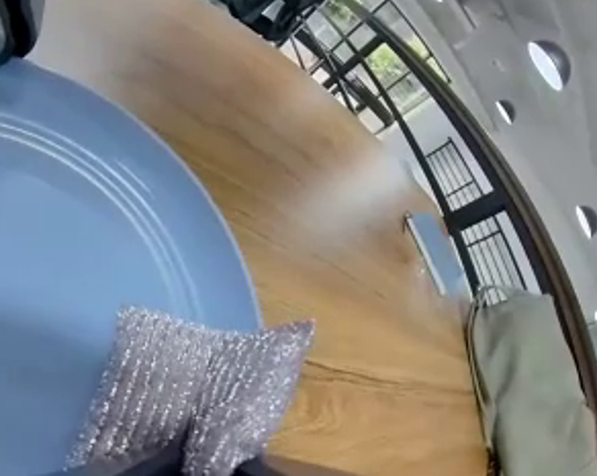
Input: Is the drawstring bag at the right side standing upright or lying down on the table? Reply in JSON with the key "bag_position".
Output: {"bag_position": "lying down"}
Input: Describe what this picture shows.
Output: A gripper holds a sparkly scrubbing pad over a plate on a wooden table, with a soft bag and a notebook-like object further along and large windows behind.
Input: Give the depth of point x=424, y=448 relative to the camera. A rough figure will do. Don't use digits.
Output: twenty-seven centimetres
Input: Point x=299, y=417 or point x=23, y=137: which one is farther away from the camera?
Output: point x=299, y=417
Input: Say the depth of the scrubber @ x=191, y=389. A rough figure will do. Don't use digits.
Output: ten centimetres
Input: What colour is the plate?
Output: The plate is blue.
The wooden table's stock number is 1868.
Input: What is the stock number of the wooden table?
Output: It is 1868.
